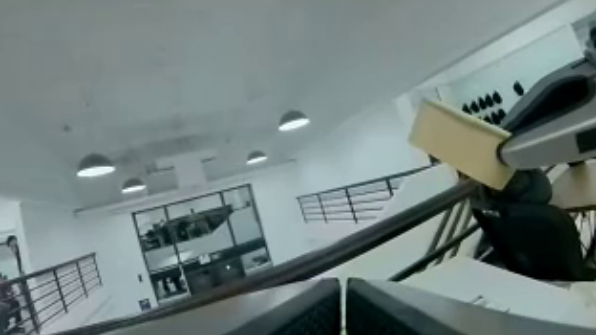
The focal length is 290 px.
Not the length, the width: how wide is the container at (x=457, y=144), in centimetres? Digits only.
4.7

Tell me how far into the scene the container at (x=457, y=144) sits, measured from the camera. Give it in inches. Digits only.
9.2

